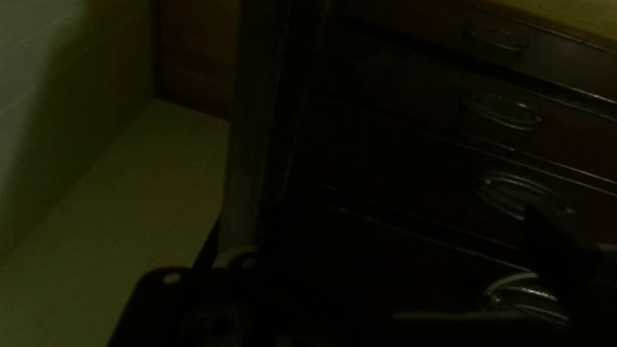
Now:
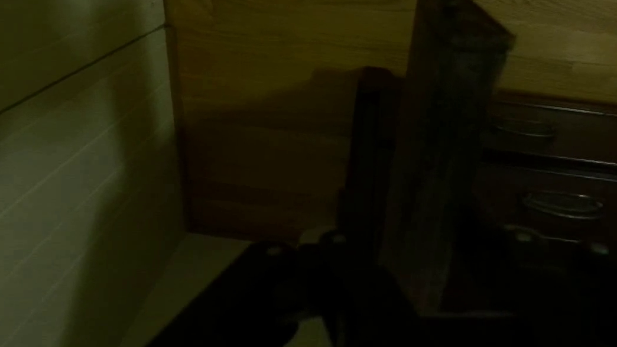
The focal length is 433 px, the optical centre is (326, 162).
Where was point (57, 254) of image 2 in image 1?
[4, 81]
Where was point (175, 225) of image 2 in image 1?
[141, 86]
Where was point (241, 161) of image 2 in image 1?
[215, 31]
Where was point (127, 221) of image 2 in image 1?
[86, 67]
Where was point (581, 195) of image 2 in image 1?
[521, 105]
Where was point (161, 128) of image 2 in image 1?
out of view
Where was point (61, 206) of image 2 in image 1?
[9, 31]
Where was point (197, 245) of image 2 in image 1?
[162, 111]
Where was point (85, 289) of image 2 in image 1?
[36, 124]
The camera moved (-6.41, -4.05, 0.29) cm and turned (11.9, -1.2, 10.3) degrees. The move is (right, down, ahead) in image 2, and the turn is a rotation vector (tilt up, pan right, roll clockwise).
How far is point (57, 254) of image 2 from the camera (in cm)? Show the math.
Match in image 1: (4, 81)
Lens distortion: small
With the camera's turn undone = (4, 81) rotated by (-11.9, 1.2, -10.3) degrees = (18, 229)
Disparity in x = 18 - 57 = -39 px
Pixels from centre = 18 - 326 = -308 px
Depth = (focal length * move right - pixels from centre * move ahead) / disparity = (433 * (-6.41) - (-308) * 0.29) / (-39) = (-2775.53 - (-89.32)) / (-39) = -2686.21 / (-39) = 68.9 cm
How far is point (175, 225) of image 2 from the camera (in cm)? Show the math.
Match in image 1: (141, 86)
Lens distortion: small
With the camera's turn undone = (141, 86) rotated by (-11.9, 1.2, -10.3) degrees = (150, 209)
Disparity in x = 150 - 175 = -25 px
Pixels from centre = 150 - 326 = -176 px
Depth = (focal length * move right - pixels from centre * move ahead) / disparity = (433 * (-6.41) - (-176) * 0.29) / (-25) = (-2775.53 - (-51.04)) / (-25) = -2724.49 / (-25) = 109.0 cm
